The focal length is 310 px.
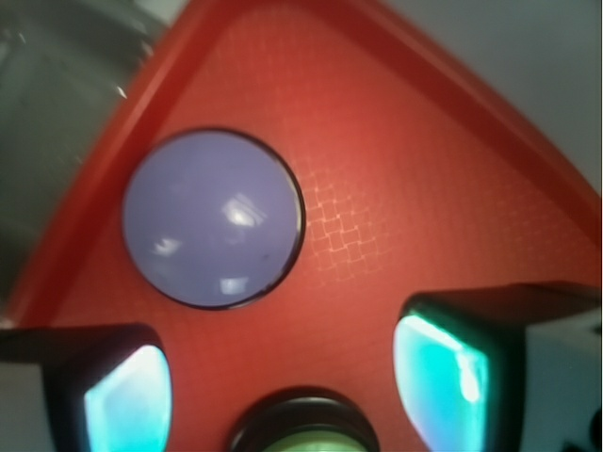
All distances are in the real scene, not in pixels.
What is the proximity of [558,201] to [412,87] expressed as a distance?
0.126 metres

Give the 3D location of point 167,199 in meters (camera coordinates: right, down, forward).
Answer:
(-0.049, -0.013, 0.127)

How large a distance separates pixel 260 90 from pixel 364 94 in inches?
2.24

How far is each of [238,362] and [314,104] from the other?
14.4 centimetres

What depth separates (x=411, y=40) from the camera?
159mm

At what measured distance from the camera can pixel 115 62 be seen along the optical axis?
0.169m

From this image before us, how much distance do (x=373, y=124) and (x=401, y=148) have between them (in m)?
0.021

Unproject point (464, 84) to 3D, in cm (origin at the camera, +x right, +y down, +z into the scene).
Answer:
(10.0, -8.2, 16.6)

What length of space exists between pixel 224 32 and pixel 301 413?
20.2 cm

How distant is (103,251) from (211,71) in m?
0.106

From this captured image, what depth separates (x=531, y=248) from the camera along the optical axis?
0.626ft

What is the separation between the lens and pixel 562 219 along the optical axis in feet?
0.640

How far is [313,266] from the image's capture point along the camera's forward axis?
6.64 inches

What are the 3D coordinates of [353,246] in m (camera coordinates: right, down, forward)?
(0.037, 0.009, 0.172)

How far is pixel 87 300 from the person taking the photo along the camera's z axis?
0.496ft

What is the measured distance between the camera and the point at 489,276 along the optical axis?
18.7 centimetres

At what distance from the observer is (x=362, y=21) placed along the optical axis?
0.520 ft

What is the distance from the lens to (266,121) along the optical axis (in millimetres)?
161
